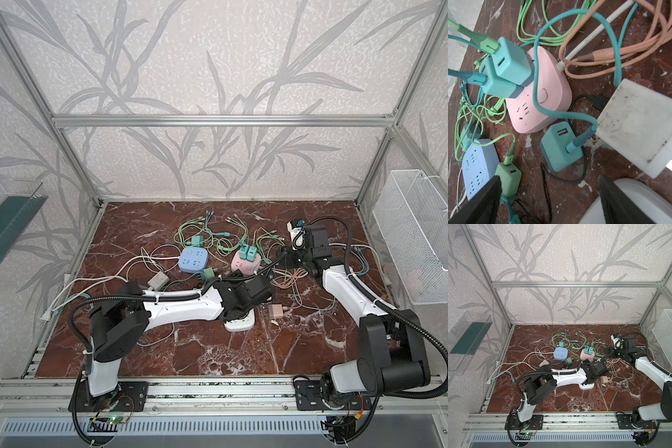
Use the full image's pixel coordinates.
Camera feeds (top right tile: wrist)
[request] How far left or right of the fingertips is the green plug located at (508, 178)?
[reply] Something like 6.2 cm left.
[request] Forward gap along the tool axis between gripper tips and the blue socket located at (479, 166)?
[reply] 10.7 cm from the fingertips.
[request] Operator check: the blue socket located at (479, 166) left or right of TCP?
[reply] Left, I think.
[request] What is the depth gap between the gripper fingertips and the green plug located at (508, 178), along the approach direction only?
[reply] 6.8 cm in the pointing direction.
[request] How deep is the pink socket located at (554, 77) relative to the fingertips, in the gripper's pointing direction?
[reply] The pink socket located at (554, 77): 9.1 cm.
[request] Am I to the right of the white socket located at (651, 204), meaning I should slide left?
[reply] no
